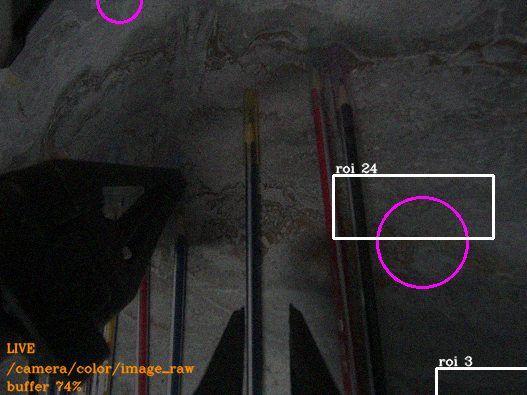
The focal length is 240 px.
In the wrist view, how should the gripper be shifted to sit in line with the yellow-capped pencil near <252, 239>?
0.011 m to the left, 0.002 m up
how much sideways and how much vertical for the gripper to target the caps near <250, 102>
0.014 m to the left, 0.065 m up
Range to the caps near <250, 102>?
0.156 m
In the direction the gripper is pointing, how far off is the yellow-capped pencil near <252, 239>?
0.049 m
